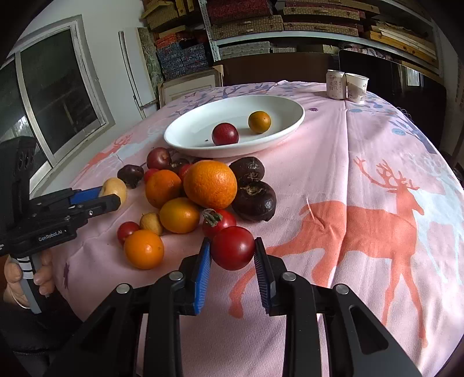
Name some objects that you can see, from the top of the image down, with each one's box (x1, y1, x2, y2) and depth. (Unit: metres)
- patterned storage box: [157, 42, 182, 65]; 1.164 m
- brown wooden chair: [215, 52, 338, 86]; 0.902 m
- patterned storage box: [185, 60, 209, 74]; 1.240 m
- white can: [326, 70, 347, 100]; 0.368 m
- white paper cup: [345, 73, 369, 103]; 0.335 m
- white oval plate: [164, 95, 305, 158]; 0.335 m

